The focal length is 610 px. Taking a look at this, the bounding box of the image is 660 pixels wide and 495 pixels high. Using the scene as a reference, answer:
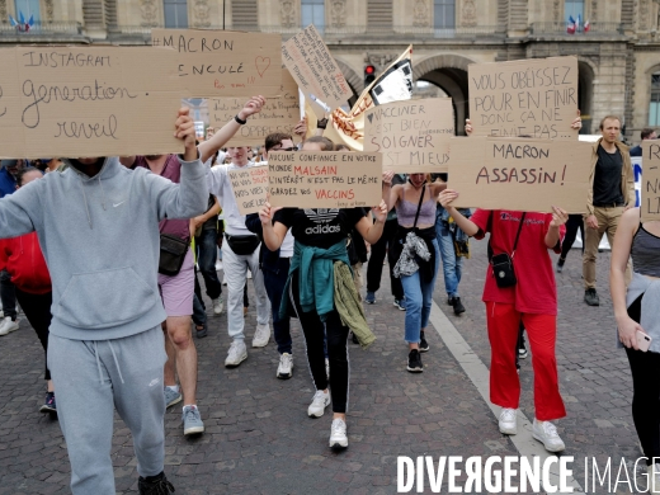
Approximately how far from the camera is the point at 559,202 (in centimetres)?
354

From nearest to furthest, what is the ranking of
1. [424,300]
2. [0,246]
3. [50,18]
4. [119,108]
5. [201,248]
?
[119,108]
[0,246]
[424,300]
[201,248]
[50,18]

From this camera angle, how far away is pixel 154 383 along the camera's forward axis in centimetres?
282

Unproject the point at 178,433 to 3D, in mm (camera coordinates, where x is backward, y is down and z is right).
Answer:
(-4123, 1253, -1021)

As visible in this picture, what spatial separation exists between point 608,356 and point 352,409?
2.47 metres

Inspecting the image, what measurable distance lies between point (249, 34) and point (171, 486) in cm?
275

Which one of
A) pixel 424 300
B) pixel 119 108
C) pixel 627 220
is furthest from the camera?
pixel 424 300

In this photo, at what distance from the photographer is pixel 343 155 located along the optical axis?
150 inches

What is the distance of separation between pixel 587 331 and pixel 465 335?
122cm

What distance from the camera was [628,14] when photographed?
3232 centimetres

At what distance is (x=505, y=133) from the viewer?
163 inches

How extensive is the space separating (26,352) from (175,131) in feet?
14.4

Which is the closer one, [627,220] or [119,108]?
[119,108]

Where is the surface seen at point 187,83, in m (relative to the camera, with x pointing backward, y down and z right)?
(-3.95, -1.06, -0.92)

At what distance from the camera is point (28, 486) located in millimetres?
3501

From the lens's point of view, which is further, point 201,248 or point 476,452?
point 201,248

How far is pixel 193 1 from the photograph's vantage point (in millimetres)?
30903

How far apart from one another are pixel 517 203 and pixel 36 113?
258cm

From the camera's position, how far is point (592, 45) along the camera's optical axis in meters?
31.8

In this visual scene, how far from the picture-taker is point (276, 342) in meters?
5.63

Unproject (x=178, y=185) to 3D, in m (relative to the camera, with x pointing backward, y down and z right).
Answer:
(-2.80, -0.28, -0.69)

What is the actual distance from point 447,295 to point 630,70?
3149 centimetres

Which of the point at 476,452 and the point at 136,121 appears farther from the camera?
the point at 476,452
